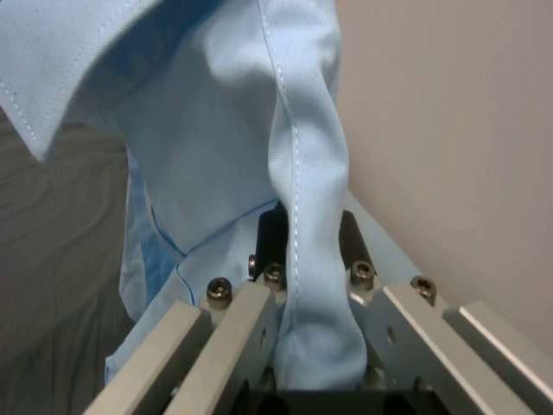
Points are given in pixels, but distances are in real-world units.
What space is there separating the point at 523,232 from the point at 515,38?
0.240 m

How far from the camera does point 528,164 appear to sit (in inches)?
17.53

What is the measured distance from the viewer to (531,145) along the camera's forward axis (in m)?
0.435

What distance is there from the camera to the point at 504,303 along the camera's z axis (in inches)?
20.81

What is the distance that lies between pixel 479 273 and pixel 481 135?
20.8 centimetres

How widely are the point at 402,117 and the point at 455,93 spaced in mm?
93

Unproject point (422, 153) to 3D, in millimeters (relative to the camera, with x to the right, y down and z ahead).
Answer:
(287, -81, 540)

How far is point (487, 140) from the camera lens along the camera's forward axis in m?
0.469

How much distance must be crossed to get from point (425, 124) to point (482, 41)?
12.4cm

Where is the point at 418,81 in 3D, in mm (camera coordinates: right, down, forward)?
(262, -174, 506)

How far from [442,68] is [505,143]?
0.448ft

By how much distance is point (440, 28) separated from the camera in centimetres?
46.0

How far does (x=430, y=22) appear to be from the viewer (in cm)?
46.6

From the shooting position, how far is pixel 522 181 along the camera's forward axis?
0.457 m

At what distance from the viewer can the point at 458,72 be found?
0.465 m

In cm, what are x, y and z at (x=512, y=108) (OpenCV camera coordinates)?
(37.4, -11.9, 43.6)

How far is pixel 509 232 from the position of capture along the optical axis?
49.0cm

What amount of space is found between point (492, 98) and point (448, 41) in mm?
100
